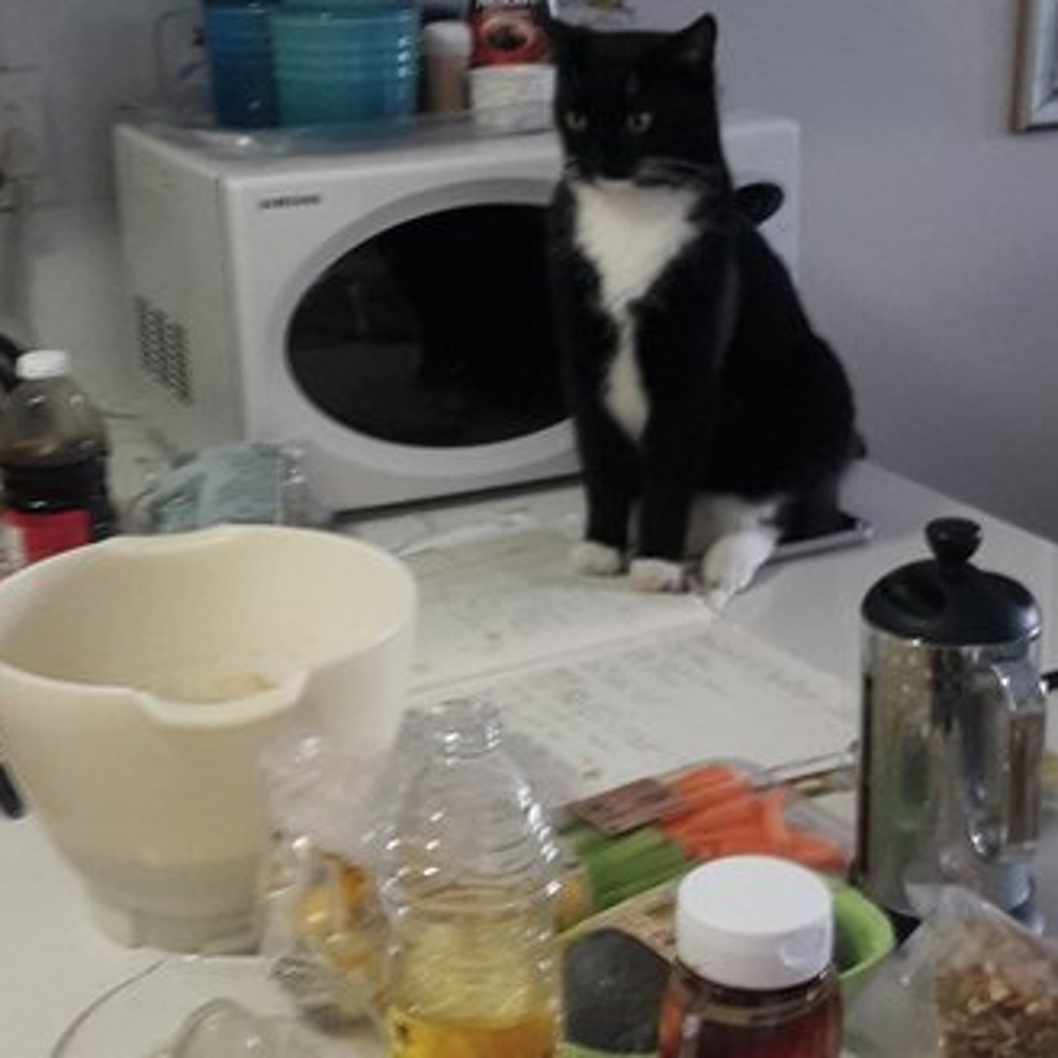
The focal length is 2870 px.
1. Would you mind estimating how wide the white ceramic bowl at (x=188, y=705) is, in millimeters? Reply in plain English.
The width of the white ceramic bowl at (x=188, y=705) is 218 mm.
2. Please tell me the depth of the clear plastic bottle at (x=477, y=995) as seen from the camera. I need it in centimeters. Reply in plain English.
Measured from the camera, the clear plastic bottle at (x=477, y=995) is 128.1 cm away.
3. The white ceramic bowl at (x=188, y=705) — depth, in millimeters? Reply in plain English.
The white ceramic bowl at (x=188, y=705) is at a depth of 1411 mm.
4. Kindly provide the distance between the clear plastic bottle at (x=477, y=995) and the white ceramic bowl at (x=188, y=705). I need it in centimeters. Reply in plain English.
The Euclidean distance from the clear plastic bottle at (x=477, y=995) to the white ceramic bowl at (x=188, y=705) measures 22.6 cm.
